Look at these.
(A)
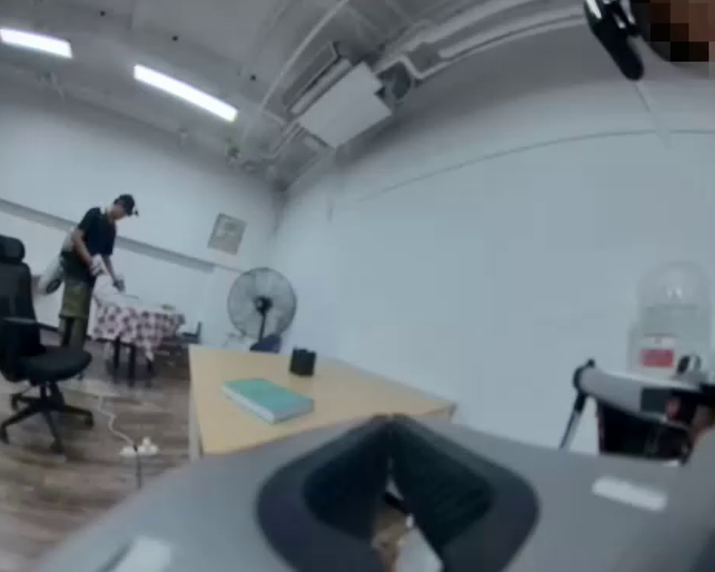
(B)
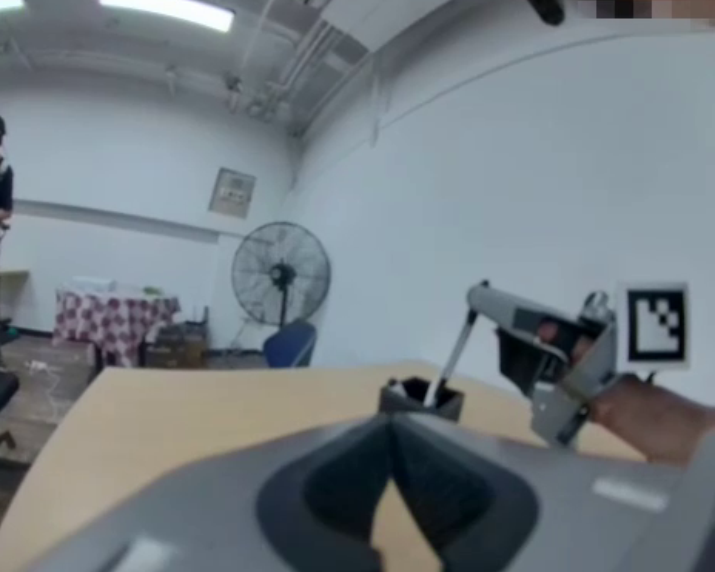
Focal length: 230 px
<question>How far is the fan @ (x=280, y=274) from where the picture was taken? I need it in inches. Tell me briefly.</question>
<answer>The fan @ (x=280, y=274) sits 65.7 in from the camera.</answer>
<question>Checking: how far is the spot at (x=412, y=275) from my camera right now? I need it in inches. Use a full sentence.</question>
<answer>The picture puts the spot at (x=412, y=275) at a depth of 40.6 in.</answer>
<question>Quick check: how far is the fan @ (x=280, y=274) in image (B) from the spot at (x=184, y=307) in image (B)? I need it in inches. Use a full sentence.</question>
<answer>Measured in 3D, the distance from the fan @ (x=280, y=274) in image (B) to the spot at (x=184, y=307) in image (B) is 64.7 in.</answer>
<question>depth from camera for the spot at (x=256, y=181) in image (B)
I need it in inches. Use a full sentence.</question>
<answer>The spot at (x=256, y=181) in image (B) lies at roughly 106.6 in from the camera.</answer>
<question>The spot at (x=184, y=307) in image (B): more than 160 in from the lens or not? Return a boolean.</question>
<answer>False</answer>
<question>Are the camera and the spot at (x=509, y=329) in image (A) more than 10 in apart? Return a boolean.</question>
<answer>True</answer>
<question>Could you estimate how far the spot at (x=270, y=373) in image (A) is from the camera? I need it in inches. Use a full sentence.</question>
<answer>The picture puts the spot at (x=270, y=373) in image (A) at a depth of 37.6 in.</answer>
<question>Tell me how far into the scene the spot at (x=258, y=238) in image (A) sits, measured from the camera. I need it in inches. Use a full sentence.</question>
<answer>The spot at (x=258, y=238) in image (A) appears at a camera distance of 143.5 in.</answer>
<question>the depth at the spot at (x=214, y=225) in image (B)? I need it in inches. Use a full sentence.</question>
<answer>The range from the camera to the spot at (x=214, y=225) in image (B) is 98.5 in.</answer>
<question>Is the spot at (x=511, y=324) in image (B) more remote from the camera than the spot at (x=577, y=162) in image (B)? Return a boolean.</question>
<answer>False</answer>
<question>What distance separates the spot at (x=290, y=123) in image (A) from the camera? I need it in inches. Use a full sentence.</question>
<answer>Seen from the camera, the spot at (x=290, y=123) in image (A) lies at a depth of 96.5 in.</answer>
